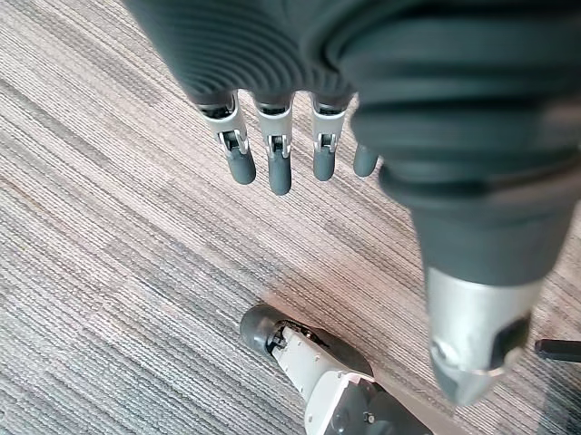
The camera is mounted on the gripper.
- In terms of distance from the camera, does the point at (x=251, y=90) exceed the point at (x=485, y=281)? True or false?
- True.
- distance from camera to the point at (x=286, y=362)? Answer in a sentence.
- Looking through the camera, the point at (x=286, y=362) is about 313mm away.
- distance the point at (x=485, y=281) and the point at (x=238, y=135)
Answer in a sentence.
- The 3D distance between the point at (x=485, y=281) and the point at (x=238, y=135) comes to 116mm.
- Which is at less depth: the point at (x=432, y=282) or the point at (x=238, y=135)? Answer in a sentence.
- Comparing the point at (x=432, y=282) with the point at (x=238, y=135), the nearer to the camera is the point at (x=432, y=282).
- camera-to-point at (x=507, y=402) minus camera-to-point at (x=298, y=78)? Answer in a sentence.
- The difference in camera distance, the point at (x=507, y=402) minus the point at (x=298, y=78), is 337mm.
